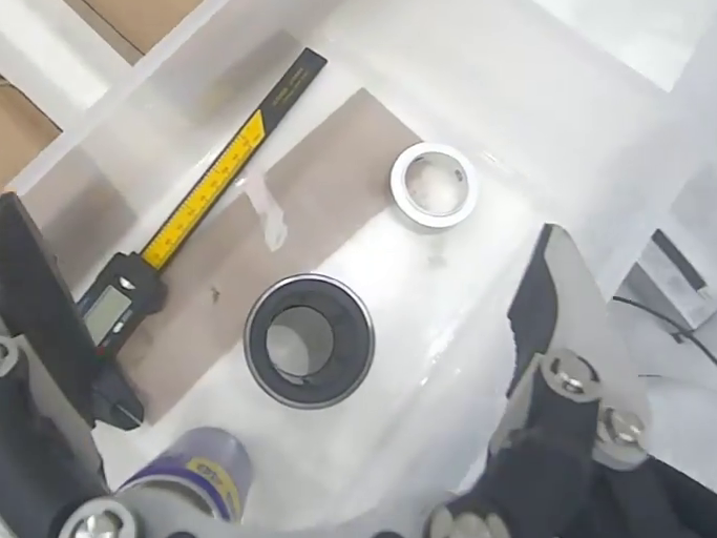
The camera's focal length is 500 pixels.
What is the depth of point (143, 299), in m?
0.25
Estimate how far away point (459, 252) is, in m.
0.28
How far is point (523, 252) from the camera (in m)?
0.28
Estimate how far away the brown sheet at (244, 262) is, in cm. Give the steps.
True size ≈ 20.7 cm
Endpoints: (127, 372), (398, 119)
Size in pixels = √((398 − 127)² + (372 − 119)²) = 371 px
Depth = focal length × true size ÷ size in pixels = 500 × 20.7 ÷ 371 = 27.9 cm
